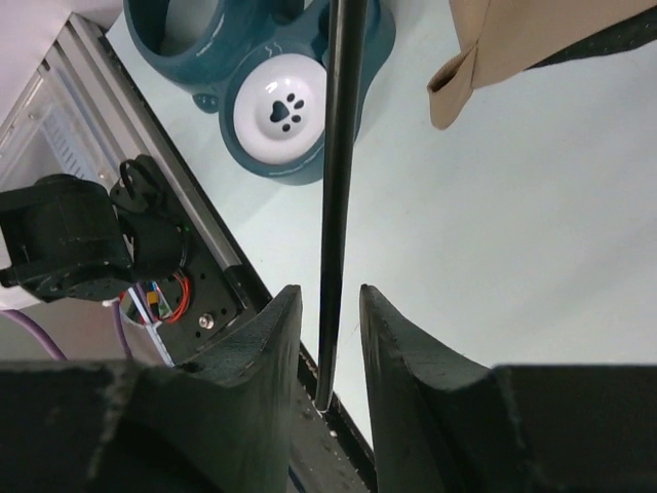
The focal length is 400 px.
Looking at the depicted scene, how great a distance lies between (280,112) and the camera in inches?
13.12

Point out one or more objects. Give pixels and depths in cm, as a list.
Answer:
- white paw-print bowl [278, 117]: 33.4 cm

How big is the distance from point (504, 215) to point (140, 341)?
381mm

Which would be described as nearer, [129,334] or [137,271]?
[137,271]

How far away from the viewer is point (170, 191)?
1.305 ft

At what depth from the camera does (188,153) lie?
0.398 m

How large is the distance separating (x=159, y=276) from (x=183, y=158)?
12.1 centimetres

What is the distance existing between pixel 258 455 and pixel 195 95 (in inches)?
14.98

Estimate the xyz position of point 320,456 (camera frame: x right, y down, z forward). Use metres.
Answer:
(-0.011, 0.177, 0.340)

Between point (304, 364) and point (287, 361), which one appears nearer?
point (287, 361)

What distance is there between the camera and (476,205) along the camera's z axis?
0.288 metres

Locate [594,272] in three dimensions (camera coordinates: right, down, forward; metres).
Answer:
(0.170, 0.015, 0.258)

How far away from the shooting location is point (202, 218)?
385mm

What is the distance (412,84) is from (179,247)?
0.249 meters

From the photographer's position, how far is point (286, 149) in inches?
12.59

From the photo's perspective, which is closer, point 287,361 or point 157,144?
point 287,361

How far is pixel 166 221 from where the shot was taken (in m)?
0.379

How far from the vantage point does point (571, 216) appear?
0.264 m
